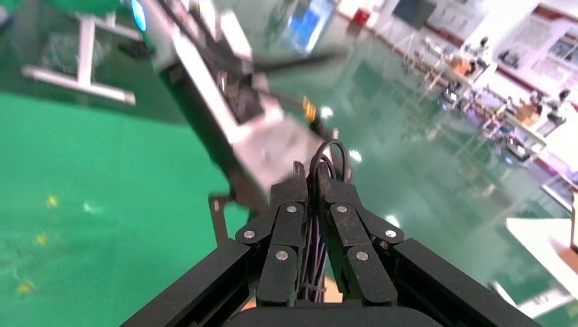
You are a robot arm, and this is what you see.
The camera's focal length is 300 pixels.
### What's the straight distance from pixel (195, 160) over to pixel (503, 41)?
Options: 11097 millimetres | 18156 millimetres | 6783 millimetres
6783 millimetres

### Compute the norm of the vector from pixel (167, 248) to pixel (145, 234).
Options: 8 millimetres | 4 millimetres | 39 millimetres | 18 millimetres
39 millimetres

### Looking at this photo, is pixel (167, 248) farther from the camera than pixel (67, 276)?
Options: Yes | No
Yes

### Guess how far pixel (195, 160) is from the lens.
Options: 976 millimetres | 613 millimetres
613 millimetres

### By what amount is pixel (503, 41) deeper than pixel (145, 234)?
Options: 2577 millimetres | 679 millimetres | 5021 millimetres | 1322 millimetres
5021 millimetres

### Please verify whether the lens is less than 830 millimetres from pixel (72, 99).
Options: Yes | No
No

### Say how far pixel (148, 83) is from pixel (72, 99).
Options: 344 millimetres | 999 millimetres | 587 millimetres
587 millimetres

